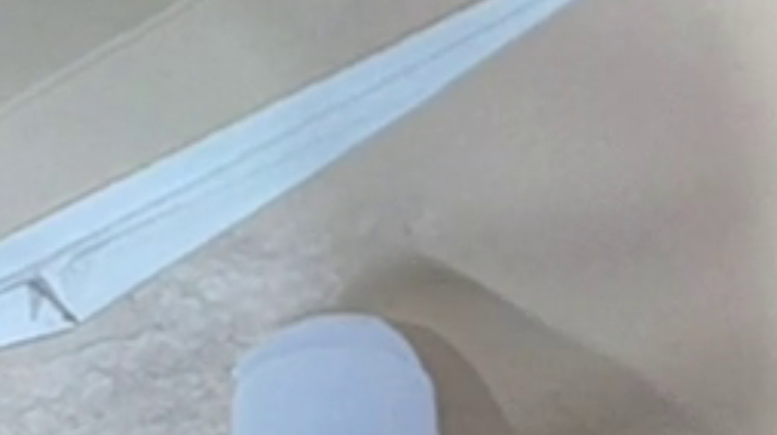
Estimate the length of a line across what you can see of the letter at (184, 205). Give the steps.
True size ≈ 1.1 cm
Endpoints: (162, 159), (204, 244)
Size in the image = √((204 - 162)² + (244 - 159)²) = 95 px
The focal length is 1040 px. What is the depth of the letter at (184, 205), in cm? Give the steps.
Depth = focal length × true size / size in the image = 1040 × 1.1 / 95 = 12.0 cm
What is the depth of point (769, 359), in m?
0.10
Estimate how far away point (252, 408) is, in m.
0.10
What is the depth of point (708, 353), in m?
0.10
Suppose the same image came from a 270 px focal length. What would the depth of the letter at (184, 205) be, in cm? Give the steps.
Depth = focal length × true size / size in the image = 270 × 1.1 / 95 = 3.1 cm
